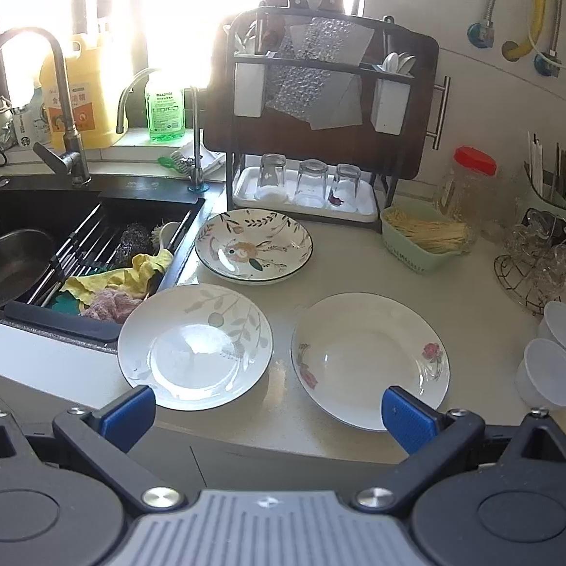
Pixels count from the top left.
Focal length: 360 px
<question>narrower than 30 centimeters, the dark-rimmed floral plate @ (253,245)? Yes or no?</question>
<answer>yes</answer>
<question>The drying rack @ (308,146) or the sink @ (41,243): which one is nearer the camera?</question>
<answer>the drying rack</answer>
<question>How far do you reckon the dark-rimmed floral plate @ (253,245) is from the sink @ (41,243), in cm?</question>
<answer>60.2 centimeters</answer>
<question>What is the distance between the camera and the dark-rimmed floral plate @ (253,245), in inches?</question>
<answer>23.4 inches</answer>
